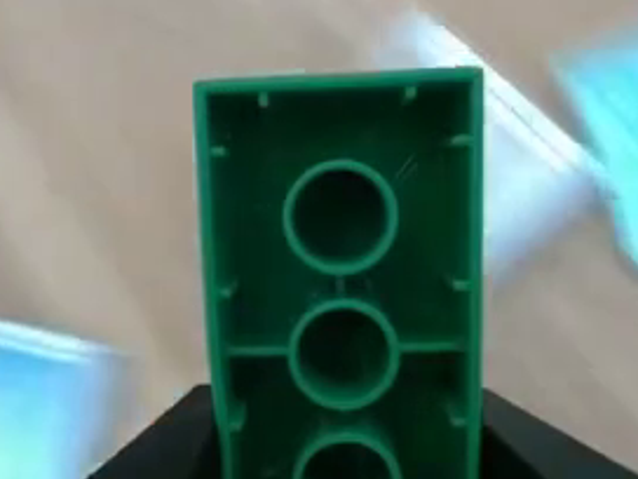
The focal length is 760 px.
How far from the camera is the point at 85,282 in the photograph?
0.288 metres

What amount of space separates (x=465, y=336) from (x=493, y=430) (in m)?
0.012

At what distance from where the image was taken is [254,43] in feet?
0.908

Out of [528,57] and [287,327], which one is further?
[528,57]

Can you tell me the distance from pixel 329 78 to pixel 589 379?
159mm

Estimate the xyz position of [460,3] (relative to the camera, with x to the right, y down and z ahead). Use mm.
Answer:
(45, -75, 250)

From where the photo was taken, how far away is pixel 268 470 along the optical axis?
95 mm

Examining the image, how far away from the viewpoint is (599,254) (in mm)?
221

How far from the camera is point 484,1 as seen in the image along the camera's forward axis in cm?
24.8

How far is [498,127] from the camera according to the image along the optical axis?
22.1cm

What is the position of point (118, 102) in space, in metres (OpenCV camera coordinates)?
(-0.079, -0.054, 0.296)

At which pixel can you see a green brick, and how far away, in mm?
[341,341], 95 mm

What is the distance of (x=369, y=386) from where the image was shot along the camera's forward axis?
0.285 ft

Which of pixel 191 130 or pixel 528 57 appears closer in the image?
pixel 528 57

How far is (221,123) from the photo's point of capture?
0.094 metres

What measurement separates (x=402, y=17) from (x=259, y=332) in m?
0.185

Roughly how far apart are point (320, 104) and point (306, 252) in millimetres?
20

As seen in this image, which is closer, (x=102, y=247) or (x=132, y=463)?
(x=132, y=463)
